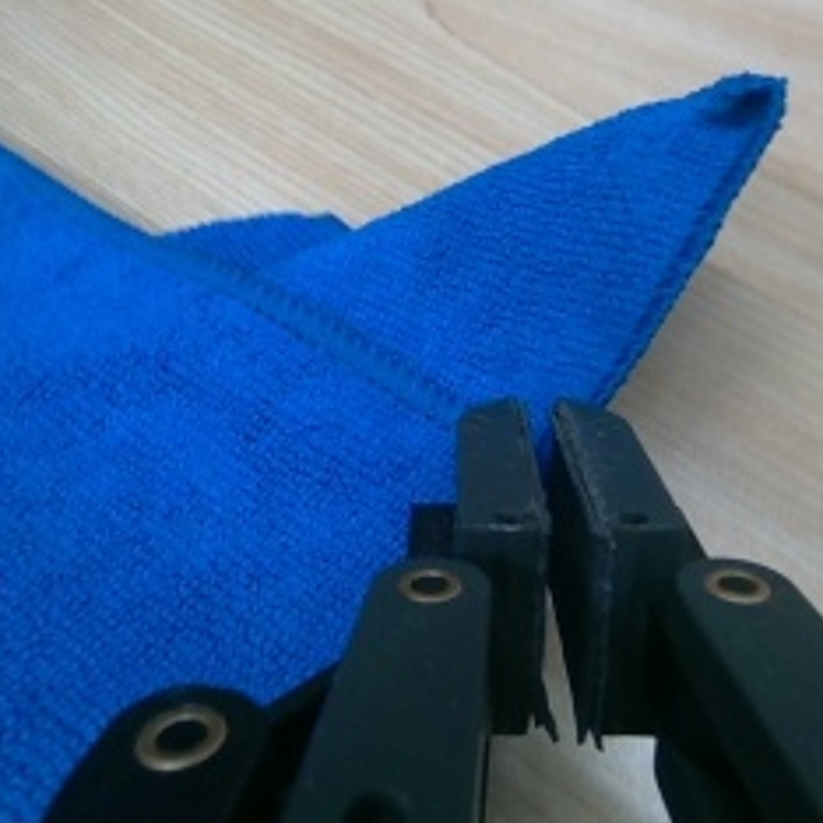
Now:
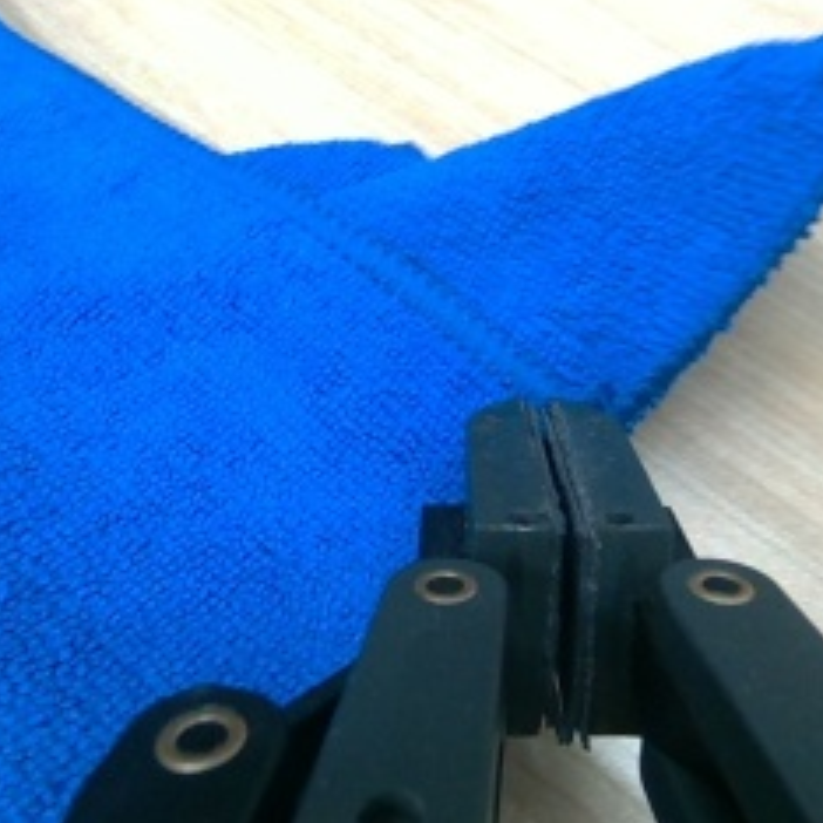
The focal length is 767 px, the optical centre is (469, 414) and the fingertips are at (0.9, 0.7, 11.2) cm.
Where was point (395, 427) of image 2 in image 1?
[320, 458]
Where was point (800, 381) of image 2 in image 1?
[693, 415]
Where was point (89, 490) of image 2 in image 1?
[33, 553]
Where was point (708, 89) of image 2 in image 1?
[592, 149]
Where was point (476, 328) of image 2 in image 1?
[398, 370]
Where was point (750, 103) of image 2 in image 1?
[632, 155]
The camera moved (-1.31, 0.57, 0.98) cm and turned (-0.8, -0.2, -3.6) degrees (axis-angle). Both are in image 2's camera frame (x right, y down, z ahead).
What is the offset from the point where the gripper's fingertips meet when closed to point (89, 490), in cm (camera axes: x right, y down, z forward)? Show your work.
Same point in image 1: (33, 553)
Lens distortion: small
Without the rotation = (33, 553) rotated by (0.8, 0.2, 3.6) degrees = (30, 514)
Parallax in x = 30 - 89 = -59 px
Pixels from centre = 30 - 469 = -439 px
Depth = (focal length · move right - pixels from centre · move ahead) / parallax = (767 · (-1.31) - (-439) · 0.98) / (-59) = (-1004.77 - (-430.22)) / (-59) = -574.55 / (-59) = 9.7 cm
Right of the camera = (x - centre x) · depth / focal length = (89 - 469) · 9.7 / 767 = -4.8 cm
Down from the camera = (y - centre y) · depth / focal length = (490 - 414) · 9.7 / 767 = 1.0 cm
From the fingertips = (right, down, depth) - fingertips = (-4.8, 1.0, 9.7) - (0.9, 0.7, 11.2) = (-5.7, 0.3, -1.5) cm
Would closing now pinch that exact spot? no
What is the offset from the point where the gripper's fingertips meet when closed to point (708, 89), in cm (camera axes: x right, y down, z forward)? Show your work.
Same point in image 1: (592, 149)
Lens distortion: small
Without the rotation = (592, 149) rotated by (0.8, 0.2, 3.6) degrees = (612, 145)
Parallax in x = 612 - 708 = -96 px
Pixels from centre = 612 - 469 = 143 px
Depth = (focal length · move right - pixels from centre · move ahead) / parallax = (767 · (-1.31) - 143 · 0.98) / (-96) = (-1004.77 - 140.14) / (-96) = -1144.91 / (-96) = 11.9 cm
Right of the camera = (x - centre x) · depth / focal length = (708 - 469) · 11.9 / 767 = 3.7 cm
Down from the camera = (y - centre y) · depth / focal length = (89 - 414) · 11.9 / 767 = -5.0 cm
From the fingertips = (right, down, depth) - fingertips = (3.7, -5.0, 11.9) - (0.9, 0.7, 11.2) = (2.8, -5.7, 0.7) cm
Would closing now pinch that exact spot? no
